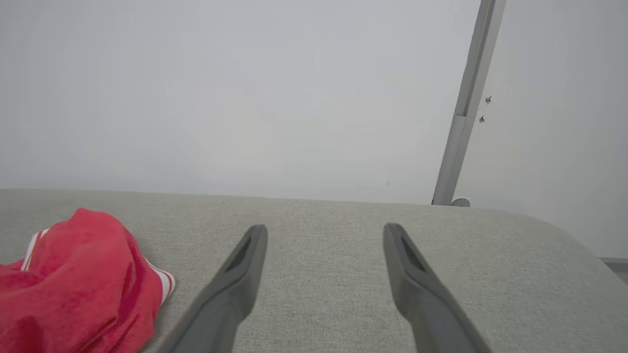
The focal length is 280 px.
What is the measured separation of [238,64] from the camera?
1.601 ft

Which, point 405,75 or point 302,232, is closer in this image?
point 302,232

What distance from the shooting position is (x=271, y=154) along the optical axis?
561 millimetres

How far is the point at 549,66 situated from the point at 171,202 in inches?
26.13

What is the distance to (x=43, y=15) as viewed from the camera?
455 mm

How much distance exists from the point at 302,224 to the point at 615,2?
623mm

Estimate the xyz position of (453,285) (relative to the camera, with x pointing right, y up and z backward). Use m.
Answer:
(0.133, -0.104, -0.263)

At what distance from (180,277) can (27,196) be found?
0.34m

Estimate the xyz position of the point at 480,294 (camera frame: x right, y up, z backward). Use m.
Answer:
(0.155, -0.110, -0.256)

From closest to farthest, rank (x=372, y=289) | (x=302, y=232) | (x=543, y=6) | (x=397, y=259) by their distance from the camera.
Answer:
(x=397, y=259), (x=372, y=289), (x=302, y=232), (x=543, y=6)

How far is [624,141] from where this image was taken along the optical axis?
53.8 cm

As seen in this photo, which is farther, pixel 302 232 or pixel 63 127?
pixel 63 127

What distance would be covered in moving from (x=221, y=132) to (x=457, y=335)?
0.54 m

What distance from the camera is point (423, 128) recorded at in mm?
532

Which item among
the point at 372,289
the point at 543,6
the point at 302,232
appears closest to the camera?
the point at 372,289

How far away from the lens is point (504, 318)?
23.4 cm

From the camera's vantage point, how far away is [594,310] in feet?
0.80

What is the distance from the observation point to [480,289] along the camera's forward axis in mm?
261

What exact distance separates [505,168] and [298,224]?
48.2cm

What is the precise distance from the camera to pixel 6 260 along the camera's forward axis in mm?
284

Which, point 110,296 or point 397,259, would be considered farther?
point 110,296

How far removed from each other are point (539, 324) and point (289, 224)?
0.26m

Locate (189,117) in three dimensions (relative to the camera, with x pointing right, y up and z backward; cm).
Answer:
(-22.9, 10.9, -53.0)
